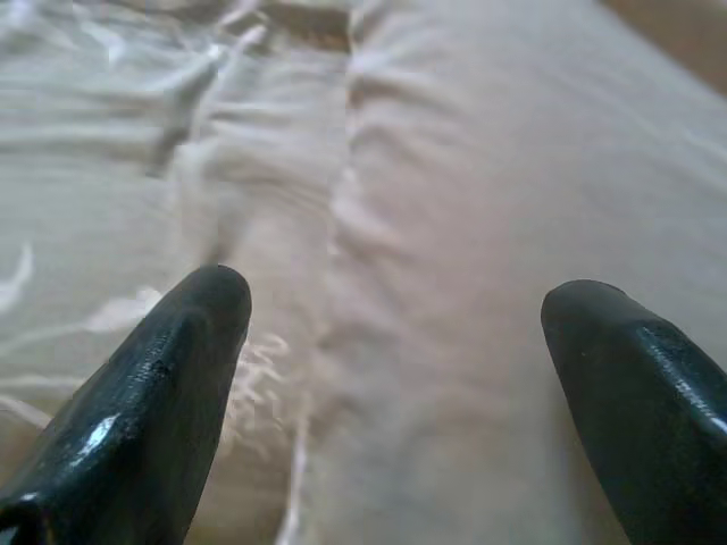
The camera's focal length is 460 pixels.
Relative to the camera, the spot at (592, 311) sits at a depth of 0.083 metres.
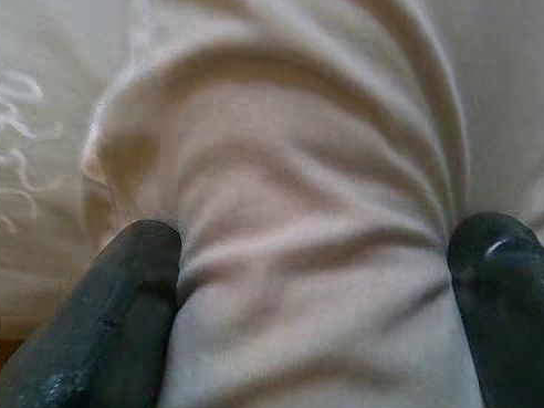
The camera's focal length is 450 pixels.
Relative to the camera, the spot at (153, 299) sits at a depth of 0.075 metres.
